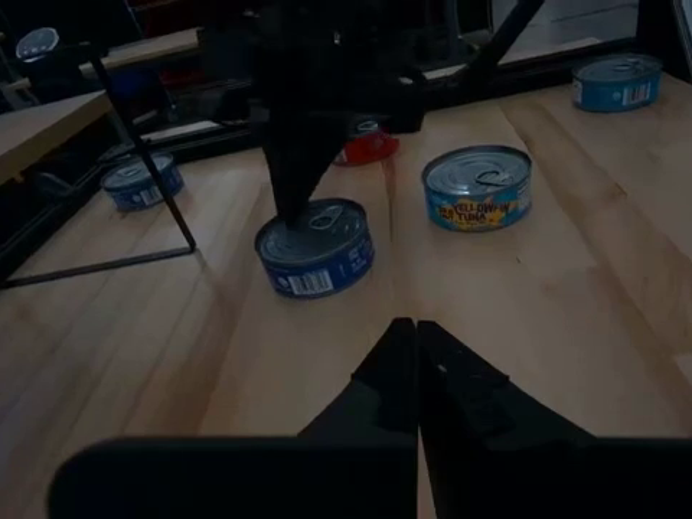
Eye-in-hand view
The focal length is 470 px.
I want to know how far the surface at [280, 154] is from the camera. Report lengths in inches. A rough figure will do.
14 in
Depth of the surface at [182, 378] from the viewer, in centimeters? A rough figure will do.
30 cm
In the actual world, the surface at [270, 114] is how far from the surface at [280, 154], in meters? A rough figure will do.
0.03 m
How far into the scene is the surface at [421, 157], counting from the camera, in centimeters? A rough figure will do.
47 cm
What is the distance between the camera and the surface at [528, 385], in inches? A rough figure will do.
9 in
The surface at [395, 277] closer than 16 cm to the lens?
no
